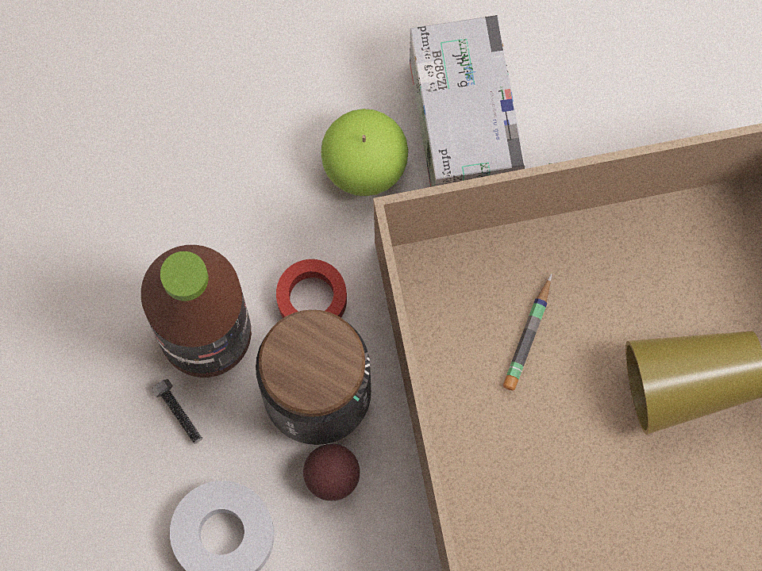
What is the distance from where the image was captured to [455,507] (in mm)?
1619

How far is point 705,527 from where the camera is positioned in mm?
1615

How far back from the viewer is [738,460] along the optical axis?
5.334ft

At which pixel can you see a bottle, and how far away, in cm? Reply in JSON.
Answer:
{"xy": [197, 310], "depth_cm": 150.6}

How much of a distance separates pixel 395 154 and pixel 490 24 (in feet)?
0.37

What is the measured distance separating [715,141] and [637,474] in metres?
0.24

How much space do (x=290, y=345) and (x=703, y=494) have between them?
31.8 centimetres

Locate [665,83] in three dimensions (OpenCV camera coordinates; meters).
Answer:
(0.209, -0.149, 1.695)

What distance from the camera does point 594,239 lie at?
5.460 ft

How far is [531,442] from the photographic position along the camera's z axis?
1630 millimetres

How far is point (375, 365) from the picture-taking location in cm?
164.6

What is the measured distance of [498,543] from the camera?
1613mm

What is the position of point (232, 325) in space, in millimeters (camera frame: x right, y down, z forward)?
(-99, 27, 1545)

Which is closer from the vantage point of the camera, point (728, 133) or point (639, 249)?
point (728, 133)

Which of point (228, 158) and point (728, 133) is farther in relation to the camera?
point (228, 158)

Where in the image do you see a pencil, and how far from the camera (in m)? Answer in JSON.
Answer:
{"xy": [527, 338], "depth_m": 1.639}

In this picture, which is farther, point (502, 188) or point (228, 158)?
point (228, 158)

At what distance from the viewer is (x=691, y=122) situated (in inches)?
66.44

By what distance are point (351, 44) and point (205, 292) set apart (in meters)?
0.29
